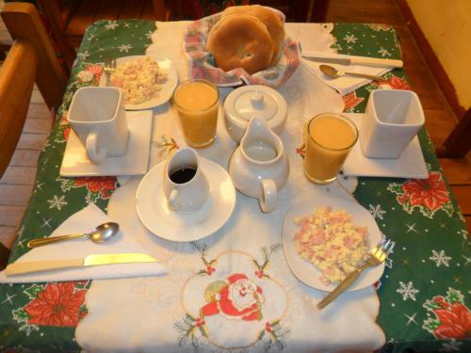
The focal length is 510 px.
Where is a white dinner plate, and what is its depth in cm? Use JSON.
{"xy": [310, 267], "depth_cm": 68.5}
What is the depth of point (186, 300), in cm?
66.8
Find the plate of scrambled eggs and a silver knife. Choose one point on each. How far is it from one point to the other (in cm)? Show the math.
Plate of scrambled eggs: pixel (330, 242), depth ~ 69.3 cm
Silver knife: pixel (76, 263), depth ~ 68.7 cm
Offset across the image ~ 34.7 cm
Depth offset = 69.3 - 68.7 = 0.6 cm
Distance = sqrt(offset across the image**2 + depth offset**2) = sqrt(34.7**2 + 0.6**2) = 34.7 cm
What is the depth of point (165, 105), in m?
0.874
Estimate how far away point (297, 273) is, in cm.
67.9
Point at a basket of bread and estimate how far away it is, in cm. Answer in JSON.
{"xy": [241, 47], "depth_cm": 87.1}
